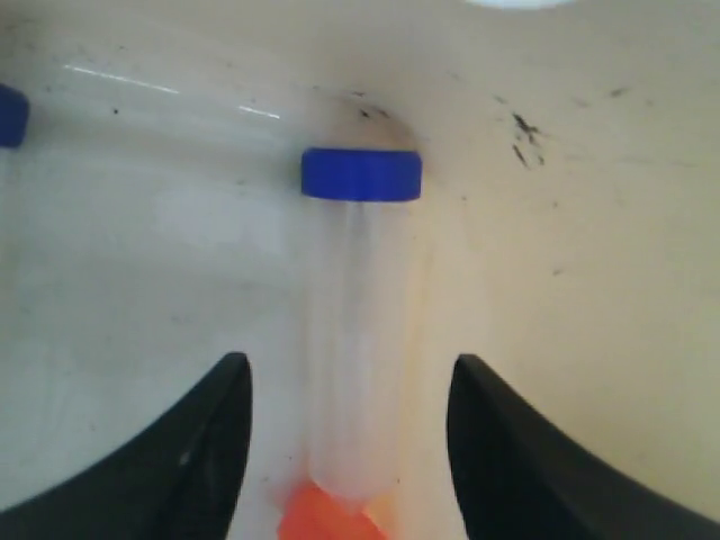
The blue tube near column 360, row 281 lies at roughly 17.5cm from the camera.
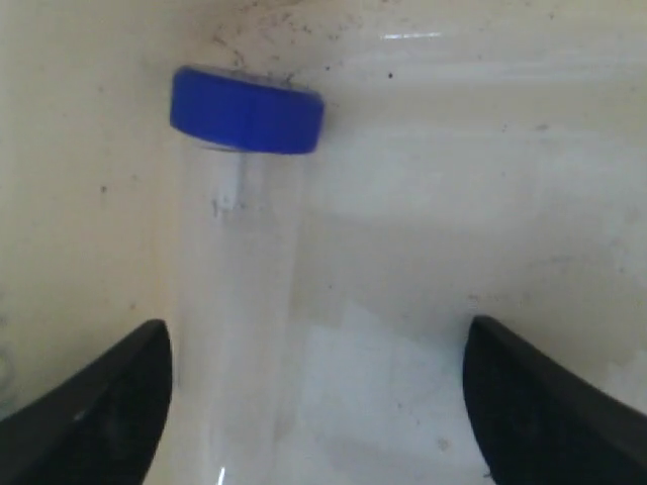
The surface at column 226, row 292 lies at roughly 14.1cm from the camera.
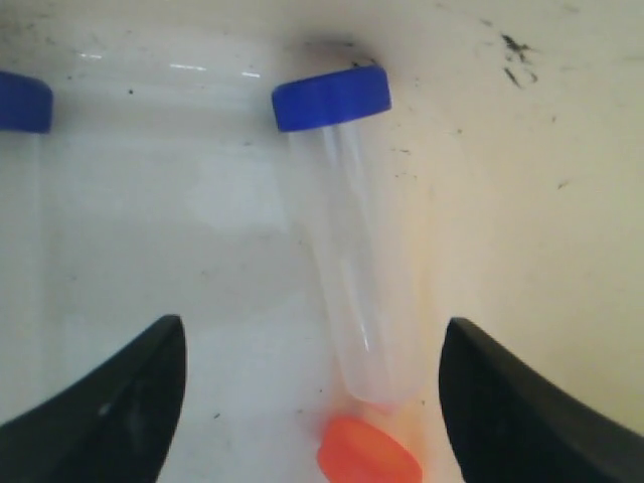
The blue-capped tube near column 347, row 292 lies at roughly 16.9cm from the camera.
